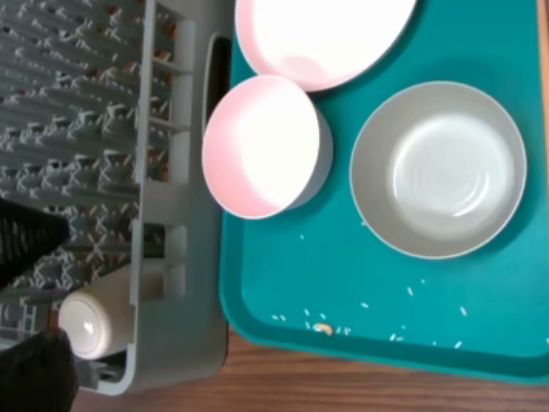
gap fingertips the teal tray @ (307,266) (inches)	13.2
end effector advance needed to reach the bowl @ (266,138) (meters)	0.353
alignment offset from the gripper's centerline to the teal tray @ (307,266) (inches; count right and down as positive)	-0.2, 7.0
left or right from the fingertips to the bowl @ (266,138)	left
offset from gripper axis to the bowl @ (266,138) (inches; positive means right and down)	-1.7, 3.4
